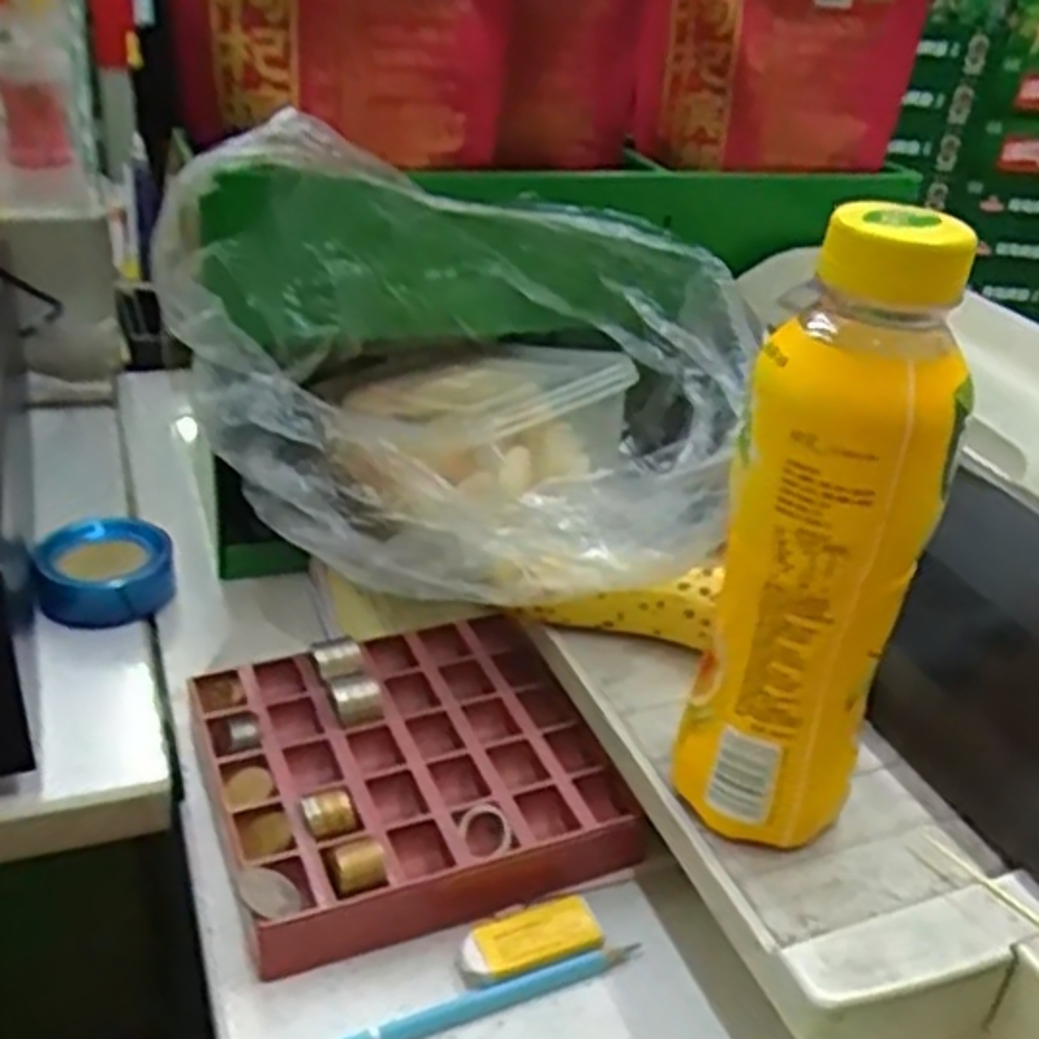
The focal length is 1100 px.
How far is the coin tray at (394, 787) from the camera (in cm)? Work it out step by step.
Edge pixels: (219, 841), (598, 742)
True size ≈ 16.2 cm
Apparent size = √((598 − 219)² + (841 − 742)²) = 392 px
Distance = focal length × true size ÷ apparent size = 1100 × 16.2 ÷ 392 = 45.5 cm
